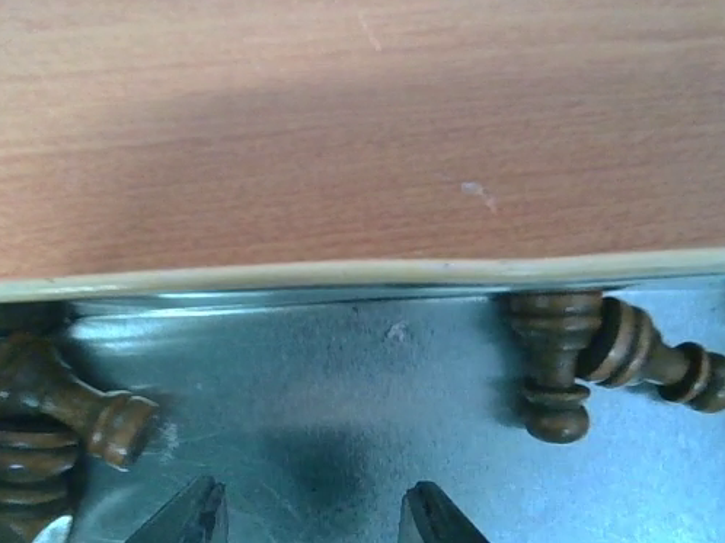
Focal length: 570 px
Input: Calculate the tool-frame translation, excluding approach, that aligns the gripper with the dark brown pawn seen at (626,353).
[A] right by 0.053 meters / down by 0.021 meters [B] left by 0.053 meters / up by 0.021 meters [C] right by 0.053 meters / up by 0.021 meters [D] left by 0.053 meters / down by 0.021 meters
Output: [C]
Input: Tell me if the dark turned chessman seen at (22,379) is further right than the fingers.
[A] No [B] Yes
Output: [A]
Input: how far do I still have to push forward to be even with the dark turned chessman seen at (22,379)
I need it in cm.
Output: 1.6 centimeters
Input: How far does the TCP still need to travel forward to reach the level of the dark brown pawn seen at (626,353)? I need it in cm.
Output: 1.5 centimeters
